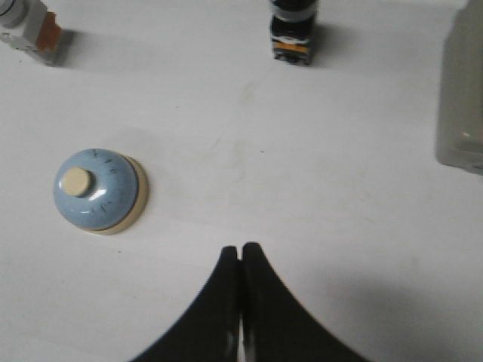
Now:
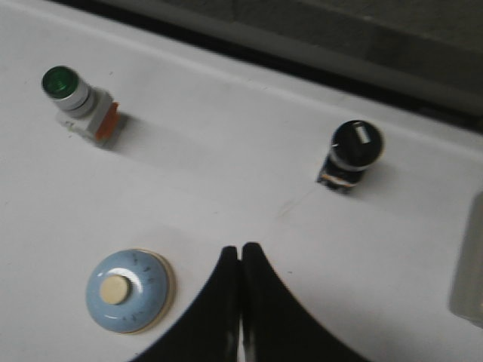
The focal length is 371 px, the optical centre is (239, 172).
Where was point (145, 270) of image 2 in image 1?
[106, 162]
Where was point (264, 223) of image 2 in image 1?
[227, 108]
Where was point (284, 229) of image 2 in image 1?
[248, 110]
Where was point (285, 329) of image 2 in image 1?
on the gripper
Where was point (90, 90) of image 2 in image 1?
out of view
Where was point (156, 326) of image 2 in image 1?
[133, 223]
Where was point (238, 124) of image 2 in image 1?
[187, 17]
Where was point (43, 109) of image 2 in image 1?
out of view
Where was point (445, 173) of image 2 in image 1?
[407, 24]
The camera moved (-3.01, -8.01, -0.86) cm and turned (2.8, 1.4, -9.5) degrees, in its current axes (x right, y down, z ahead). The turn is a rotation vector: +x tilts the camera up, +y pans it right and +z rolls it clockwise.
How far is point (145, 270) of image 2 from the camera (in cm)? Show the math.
Same point in image 1: (106, 162)
Lens distortion: small
Without the rotation = (106, 162) rotated by (-2.8, -1.4, 9.5) degrees = (98, 157)
Parallax in y = 157 - 270 = -113 px
Pixels from centre = 157 - 172 = -15 px
Depth = (focal length · move down - pixels from centre · move ahead) / parallax = (371 · (-8.01) - (-15) · (-0.86)) / (-113) = (-2971.71 - 12.9) / (-113) = -2984.61 / (-113) = 26.4 cm
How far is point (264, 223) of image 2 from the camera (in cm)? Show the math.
Same point in image 1: (227, 108)
Lens distortion: small
Without the rotation = (227, 108) rotated by (-2.8, -1.4, 9.5) degrees = (227, 125)
Parallax in y = 125 - 223 = -98 px
Pixels from centre = 125 - 172 = -47 px
Depth = (focal length · move down - pixels from centre · move ahead) / parallax = (371 · (-8.01) - (-47) · (-0.86)) / (-98) = (-2971.71 - 40.42) / (-98) = -3012.13 / (-98) = 30.7 cm
